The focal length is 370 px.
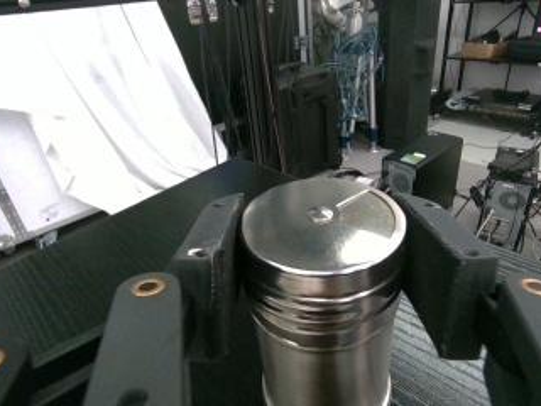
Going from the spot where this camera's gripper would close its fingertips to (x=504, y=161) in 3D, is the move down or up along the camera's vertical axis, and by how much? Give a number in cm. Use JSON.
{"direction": "up", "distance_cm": 16.6}

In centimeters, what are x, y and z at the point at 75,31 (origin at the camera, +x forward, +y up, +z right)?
(147.5, 68.0, -77.1)

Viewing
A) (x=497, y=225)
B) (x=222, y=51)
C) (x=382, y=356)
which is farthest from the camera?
(x=497, y=225)

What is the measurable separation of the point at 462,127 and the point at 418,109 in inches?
23.15

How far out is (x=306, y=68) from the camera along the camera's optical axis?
2000 mm

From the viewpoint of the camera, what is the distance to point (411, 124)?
2.257m

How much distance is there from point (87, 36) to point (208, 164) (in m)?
0.794

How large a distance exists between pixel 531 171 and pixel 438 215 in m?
1.565

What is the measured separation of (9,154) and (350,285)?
5.866 ft

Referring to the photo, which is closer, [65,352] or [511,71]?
[65,352]

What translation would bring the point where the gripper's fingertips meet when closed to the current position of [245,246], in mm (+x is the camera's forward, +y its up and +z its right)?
(-38, -2, -18)

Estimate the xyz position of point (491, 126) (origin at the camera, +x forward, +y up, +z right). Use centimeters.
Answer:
(256.6, 55.4, 159.2)

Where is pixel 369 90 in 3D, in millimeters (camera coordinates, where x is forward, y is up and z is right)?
(2189, 679, 599)

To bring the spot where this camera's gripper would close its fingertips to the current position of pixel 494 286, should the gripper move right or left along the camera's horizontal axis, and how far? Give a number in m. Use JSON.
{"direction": "right", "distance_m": 0.029}

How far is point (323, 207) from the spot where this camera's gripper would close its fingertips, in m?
0.032

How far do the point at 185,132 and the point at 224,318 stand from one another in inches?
73.82

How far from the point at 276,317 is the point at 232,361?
0.293ft

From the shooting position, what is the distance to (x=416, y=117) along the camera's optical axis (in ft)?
7.437

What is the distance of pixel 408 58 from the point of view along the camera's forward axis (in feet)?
6.770

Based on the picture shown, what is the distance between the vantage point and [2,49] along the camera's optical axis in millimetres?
1333

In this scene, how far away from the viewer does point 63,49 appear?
57.56 inches

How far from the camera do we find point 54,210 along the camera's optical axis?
5.507ft

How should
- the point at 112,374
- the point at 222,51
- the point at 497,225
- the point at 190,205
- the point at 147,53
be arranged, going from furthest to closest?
the point at 147,53
the point at 497,225
the point at 222,51
the point at 190,205
the point at 112,374

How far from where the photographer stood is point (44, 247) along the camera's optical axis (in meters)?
0.231

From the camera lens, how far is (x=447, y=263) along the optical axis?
0.069 meters

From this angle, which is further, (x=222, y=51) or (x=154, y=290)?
(x=222, y=51)

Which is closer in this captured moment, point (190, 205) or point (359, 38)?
point (190, 205)
